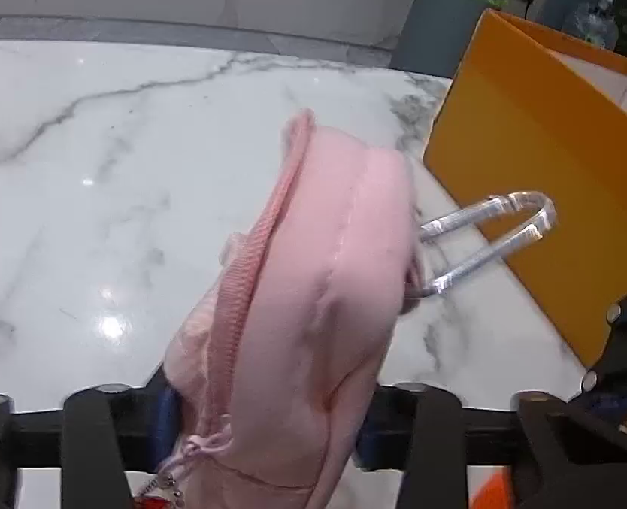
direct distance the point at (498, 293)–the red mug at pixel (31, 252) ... not in view
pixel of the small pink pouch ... (304, 301)
